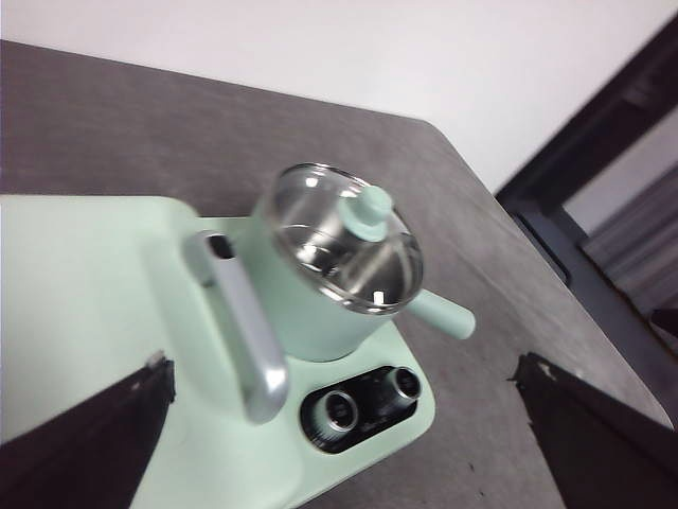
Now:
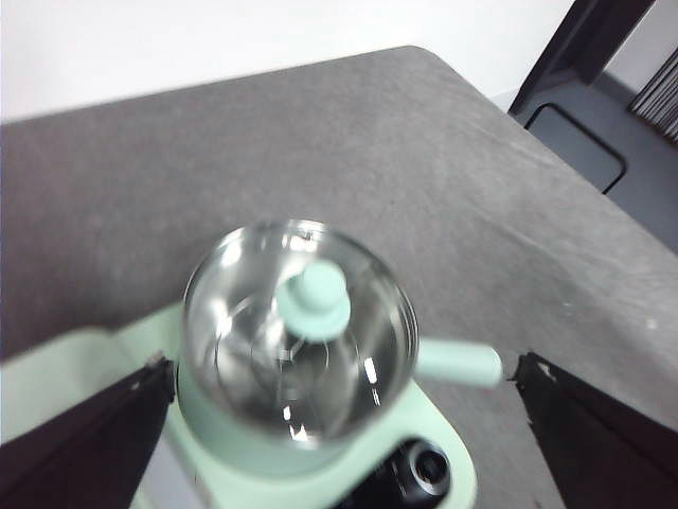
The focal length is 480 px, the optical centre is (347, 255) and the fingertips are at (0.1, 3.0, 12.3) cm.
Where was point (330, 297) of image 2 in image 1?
[380, 211]
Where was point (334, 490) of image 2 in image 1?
[330, 377]
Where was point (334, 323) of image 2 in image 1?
[375, 233]
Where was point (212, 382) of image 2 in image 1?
[284, 241]
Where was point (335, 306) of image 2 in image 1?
[380, 221]
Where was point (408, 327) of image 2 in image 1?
[415, 265]
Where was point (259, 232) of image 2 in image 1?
[329, 172]
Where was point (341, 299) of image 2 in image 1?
[385, 217]
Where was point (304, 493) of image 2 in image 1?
[309, 370]
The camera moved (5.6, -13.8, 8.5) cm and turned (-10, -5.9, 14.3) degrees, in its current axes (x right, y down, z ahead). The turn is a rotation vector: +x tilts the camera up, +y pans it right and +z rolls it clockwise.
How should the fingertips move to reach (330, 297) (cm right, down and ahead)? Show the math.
Match in image 1: (380, 211)
Lens distortion: small
Corrected for the turn = (380, 211) rotated by (10, 5.9, -14.3) degrees = (409, 111)
Parallax in y = 111 − 297 = -186 px
Pixels from centre = 111 − 255 = -144 px
Depth = (focal length × move down − pixels from centre × move ahead) / parallax = (480 × (-13.8) − (-144) × 8.5) / (-186) = (-6624 − (-1224)) / (-186) = -5400 / (-186) = 29.0 cm
Right of the camera = (x − centre x) × depth / focal length = (330 − 347) × 29.0 / 480 = -1.0 cm
Down from the camera = (y − centre y) × depth / focal length = (297 − 255) × 29.0 / 480 = 2.5 cm
From the fingertips = (right, down, depth) − fingertips = (-1.0, 2.5, 29.0) − (0.1, 3.0, 12.3) = (-1.1, -0.5, 16.7) cm
Would the fingertips close on that exact spot? no
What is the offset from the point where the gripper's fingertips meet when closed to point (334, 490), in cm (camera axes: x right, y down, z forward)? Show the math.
Match in image 1: (330, 377)
Lens distortion: small
Corrected for the turn = (330, 377) rotated by (10, 5.9, -14.3) degrees = (399, 286)
Parallax in y = 286 − 490 = -204 px
Pixels from centre = 286 − 255 = 31 px
Depth = (focal length × move down − pixels from centre × move ahead) / parallax = (480 × (-13.8) − 31 × 8.5) / (-204) = (-6624 − 263.5) / (-204) = -6887.5 / (-204) = 33.8 cm
Right of the camera = (x − centre x) × depth / focal length = (334 − 347) × 33.8 / 480 = -0.9 cm
Down from the camera = (y − centre y) × depth / focal length = (490 − 255) × 33.8 / 480 = 16.5 cm
From the fingertips = (right, down, depth) − fingertips = (-0.9, 16.5, 33.8) − (0.1, 3.0, 12.3) = (-1.0, 13.5, 21.5) cm
Would the fingertips close on that exact spot? no
